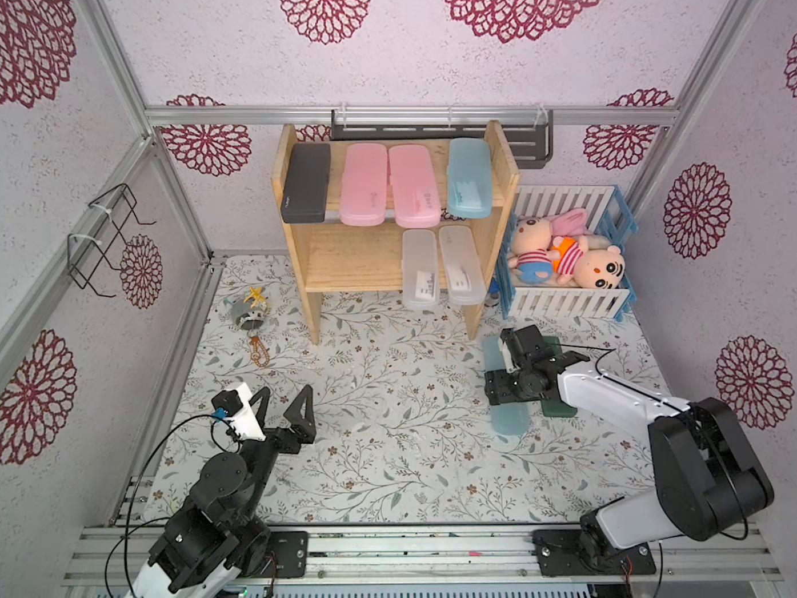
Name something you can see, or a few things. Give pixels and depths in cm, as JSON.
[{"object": "orange striped plush doll", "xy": [589, 260], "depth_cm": 102.7}, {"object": "pink plush doll", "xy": [534, 238], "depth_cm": 106.4}, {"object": "small toy with yellow star", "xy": [252, 313], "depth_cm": 102.7}, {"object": "blue white toy crib", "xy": [608, 214], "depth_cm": 116.1}]
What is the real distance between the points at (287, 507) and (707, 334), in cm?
93.6
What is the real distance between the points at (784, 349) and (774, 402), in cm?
9.8
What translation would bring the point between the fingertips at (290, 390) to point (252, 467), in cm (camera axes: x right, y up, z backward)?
-2.9, -8.5, 11.4
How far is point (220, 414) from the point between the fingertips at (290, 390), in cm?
14.6
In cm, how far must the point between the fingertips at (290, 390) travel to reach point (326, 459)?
22.4
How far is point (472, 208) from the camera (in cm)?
69.1
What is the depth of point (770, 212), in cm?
75.4
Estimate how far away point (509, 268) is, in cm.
108.1
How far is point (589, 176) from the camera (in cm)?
111.1
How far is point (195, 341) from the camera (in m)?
1.073
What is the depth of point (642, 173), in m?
1.073
